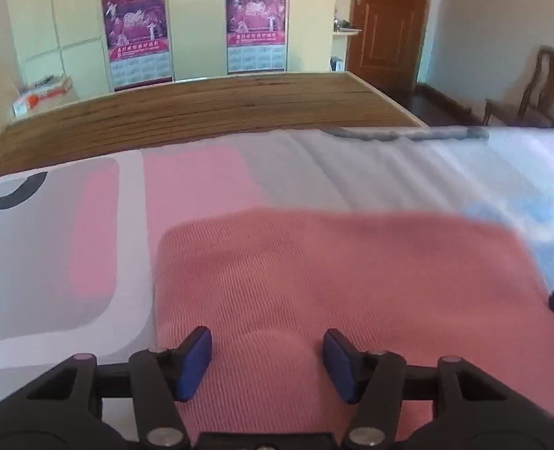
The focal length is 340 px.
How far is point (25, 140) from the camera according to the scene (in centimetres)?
122.5

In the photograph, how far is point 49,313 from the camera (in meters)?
0.181

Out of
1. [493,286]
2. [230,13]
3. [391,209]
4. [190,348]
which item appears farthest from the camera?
[230,13]

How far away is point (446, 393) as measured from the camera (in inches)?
2.81

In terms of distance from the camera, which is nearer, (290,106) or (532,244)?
(532,244)

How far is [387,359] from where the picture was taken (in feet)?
0.316

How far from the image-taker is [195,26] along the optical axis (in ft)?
6.145

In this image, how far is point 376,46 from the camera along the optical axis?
2703mm

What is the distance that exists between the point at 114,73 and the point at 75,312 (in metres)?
2.206

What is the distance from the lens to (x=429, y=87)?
2968mm

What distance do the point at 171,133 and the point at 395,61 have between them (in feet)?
8.365

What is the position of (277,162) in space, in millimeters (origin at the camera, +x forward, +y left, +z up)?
(313, 0, 58)

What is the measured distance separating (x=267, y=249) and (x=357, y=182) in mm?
139

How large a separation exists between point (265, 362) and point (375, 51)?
3.202 metres

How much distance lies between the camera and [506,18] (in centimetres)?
179.3

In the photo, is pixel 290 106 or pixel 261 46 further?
pixel 261 46

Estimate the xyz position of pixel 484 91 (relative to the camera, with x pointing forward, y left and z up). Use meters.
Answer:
(2.290, -1.715, 1.144)
